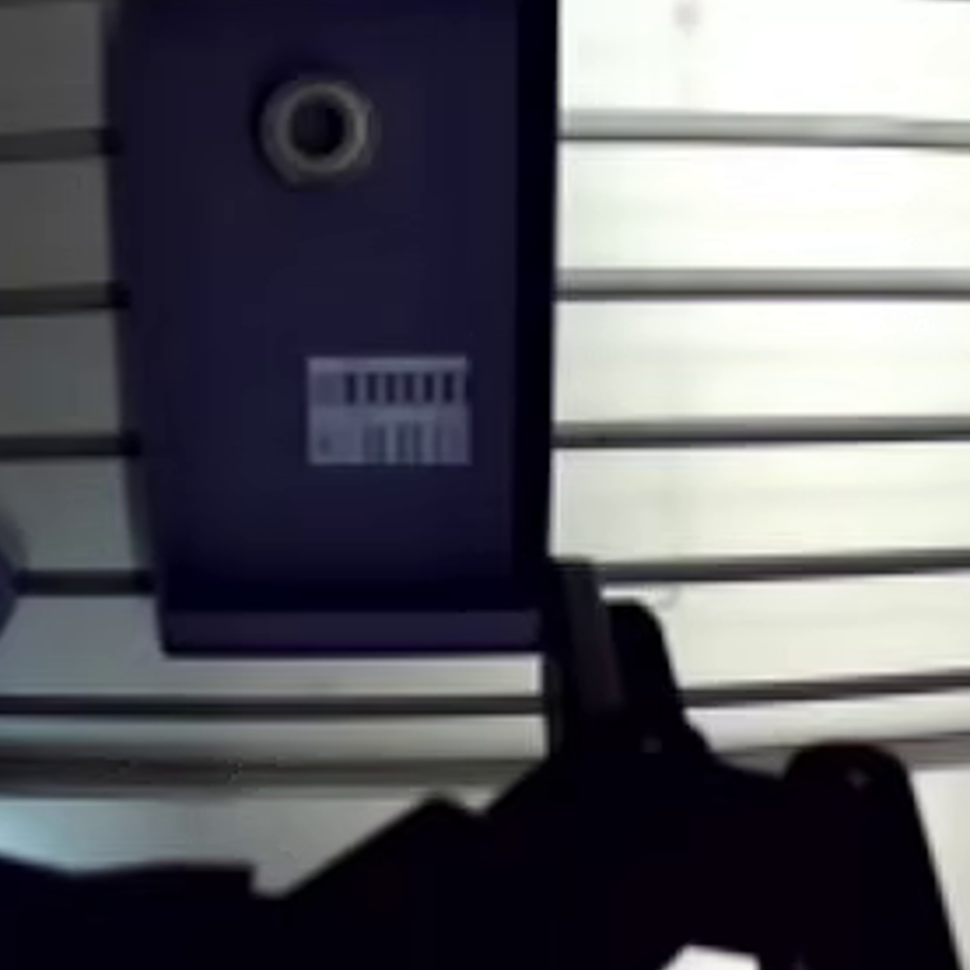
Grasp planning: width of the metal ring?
approximately 3.4 cm
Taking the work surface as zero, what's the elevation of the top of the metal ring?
approximately 1.9 cm
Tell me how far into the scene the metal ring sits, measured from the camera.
approximately 38.8 cm
